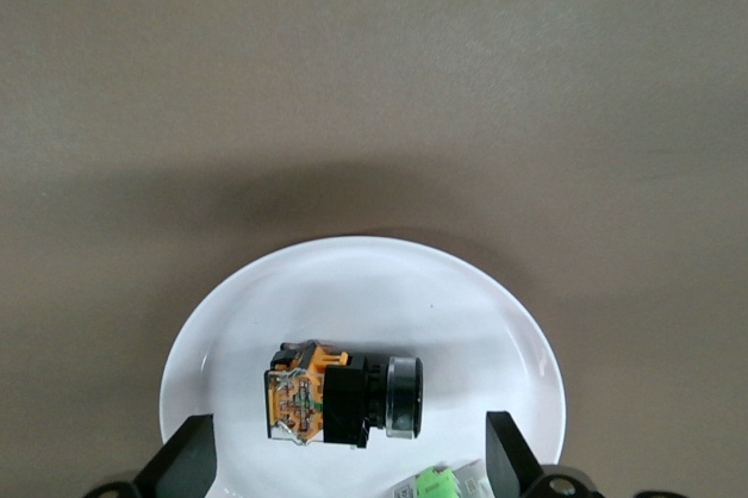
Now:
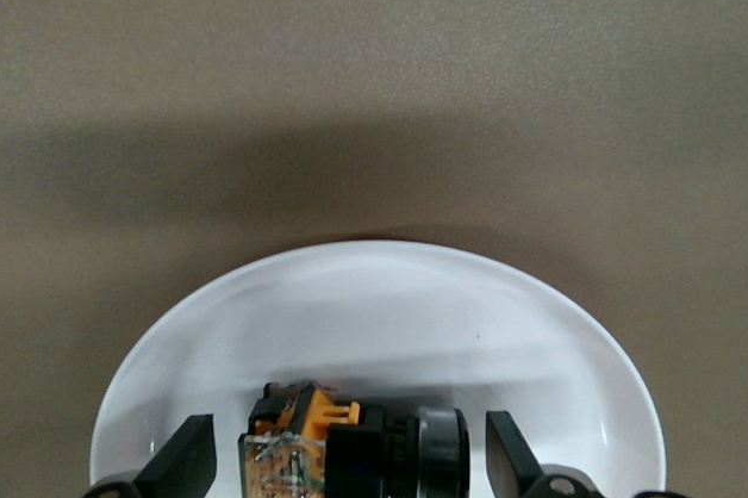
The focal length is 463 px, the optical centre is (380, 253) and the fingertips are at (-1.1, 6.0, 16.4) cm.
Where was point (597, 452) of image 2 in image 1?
[522, 392]
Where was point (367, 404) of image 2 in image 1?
[353, 354]
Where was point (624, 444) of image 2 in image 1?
[541, 387]
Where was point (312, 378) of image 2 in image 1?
[315, 337]
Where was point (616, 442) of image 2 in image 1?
[535, 385]
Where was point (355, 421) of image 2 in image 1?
[344, 363]
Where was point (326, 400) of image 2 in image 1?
[324, 352]
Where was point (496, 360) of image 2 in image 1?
[445, 323]
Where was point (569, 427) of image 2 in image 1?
[501, 373]
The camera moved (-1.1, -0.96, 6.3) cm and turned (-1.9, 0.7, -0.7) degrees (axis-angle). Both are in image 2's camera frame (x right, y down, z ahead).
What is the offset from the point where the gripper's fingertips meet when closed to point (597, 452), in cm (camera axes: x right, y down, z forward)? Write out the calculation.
Same point in image 1: (522, 392)
Lens distortion: small
Corrected for the turn = (522, 392) rotated by (1.9, -0.7, 0.7) degrees = (513, 377)
Parallax in x = 513 − 597 = -84 px
Pixels from centre = 513 − 380 = 133 px
Depth = (focal length × move right − pixels from centre × move ahead) ÷ parallax = (463 × (-1.1) − 133 × 6.3) ÷ (-84) = (-509.3 − 837.9) ÷ (-84) = -1347.2 ÷ (-84) = 16.0 cm
Right of the camera = (x − centre x) × depth ÷ focal length = (597 − 380) × 16.0 ÷ 463 = 7.5 cm
Down from the camera = (y − centre y) × depth ÷ focal length = (452 − 253) × 16.0 ÷ 463 = 6.9 cm
Offset = (right, down, depth) − fingertips = (7.5, 6.9, 16.0) − (-1.1, 6.0, 16.4) = (8.6, 0.9, -0.4) cm
Between the fingers? no
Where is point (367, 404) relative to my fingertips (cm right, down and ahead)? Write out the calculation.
Same point in image 1: (353, 354)
Lens distortion: small
Corrected for the turn = (353, 354) rotated by (1.9, -0.7, 0.7) degrees = (346, 338)
Parallax in y = 338 − 404 = -66 px
Pixels from centre = 338 − 253 = 85 px
Depth = (focal length × move down − pixels from centre × move ahead) ÷ parallax = (463 × (-0.96) − 85 × 6.3) ÷ (-66) = (-444.48 − 535.5) ÷ (-66) = -979.98 ÷ (-66) = 14.8 cm
Right of the camera = (x − centre x) × depth ÷ focal length = (367 − 380) × 14.8 ÷ 463 = -0.4 cm
Down from the camera = (y − centre y) × depth ÷ focal length = (404 − 253) × 14.8 ÷ 463 = 4.8 cm
Offset = (right, down, depth) − fingertips = (-0.4, 4.8, 14.8) − (-1.1, 6.0, 16.4) = (0.7, -1.2, -1.6) cm
Between the fingers? maybe
